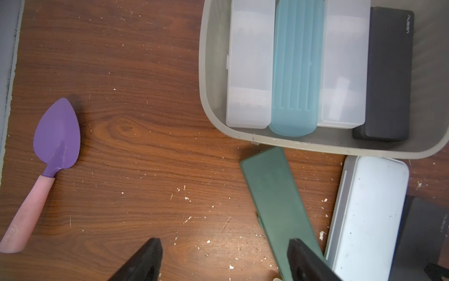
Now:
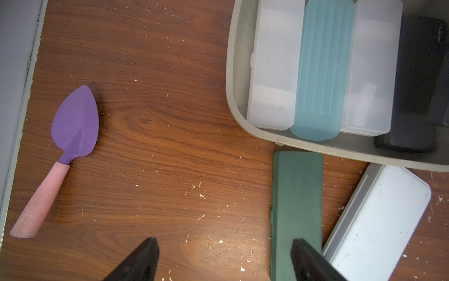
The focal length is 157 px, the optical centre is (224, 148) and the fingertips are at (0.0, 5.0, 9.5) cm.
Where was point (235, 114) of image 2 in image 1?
[210, 116]
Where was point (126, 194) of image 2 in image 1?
[113, 202]
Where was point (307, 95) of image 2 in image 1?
[283, 93]
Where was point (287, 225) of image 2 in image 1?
[272, 221]
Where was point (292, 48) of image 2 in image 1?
[266, 47]
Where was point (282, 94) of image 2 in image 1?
[258, 94]
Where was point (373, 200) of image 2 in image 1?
[356, 195]
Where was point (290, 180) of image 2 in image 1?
[261, 180]
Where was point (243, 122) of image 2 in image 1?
[218, 124]
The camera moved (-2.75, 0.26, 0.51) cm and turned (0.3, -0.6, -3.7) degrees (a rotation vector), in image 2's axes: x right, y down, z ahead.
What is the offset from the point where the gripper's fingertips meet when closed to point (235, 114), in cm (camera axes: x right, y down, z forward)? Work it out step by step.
Same point in image 1: (210, 116)
Lens distortion: small
With the camera's turn undone = (210, 116) rotated by (-0.3, 0.6, 3.7) degrees = (214, 116)
Disparity in x = 214 - 235 = -21 px
Pixels from centre = 214 - 224 = -10 px
Depth = (focal length * move right - pixels from centre * move ahead) / disparity = (157 * (-2.75) - (-10) * 0.51) / (-21) = (-431.75 - (-5.1)) / (-21) = -426.65 / (-21) = 20.3 cm
Right of the camera ≈ 1.5 cm
Down from the camera ≈ -4.1 cm
Offset = (right, down, depth) - fingertips = (1.5, -4.1, 20.3) - (0.0, 5.0, 9.5) = (1.5, -9.1, 10.8) cm
Is that point where the fingertips would close? no
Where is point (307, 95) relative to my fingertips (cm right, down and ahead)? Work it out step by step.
Same point in image 1: (283, 93)
Lens distortion: small
With the camera's turn undone = (283, 93) rotated by (-0.3, 0.6, 3.7) degrees = (288, 98)
Disparity in x = 288 - 307 = -19 px
Pixels from centre = 288 - 224 = 64 px
Depth = (focal length * move right - pixels from centre * move ahead) / disparity = (157 * (-2.75) - 64 * 0.51) / (-19) = (-431.75 - 32.64) / (-19) = -464.39 / (-19) = 24.4 cm
Right of the camera ≈ 12.8 cm
Down from the camera ≈ -7.7 cm
Offset = (right, down, depth) - fingertips = (12.8, -7.7, 24.4) - (0.0, 5.0, 9.5) = (12.8, -12.7, 14.9) cm
Is that point where the fingertips would close? no
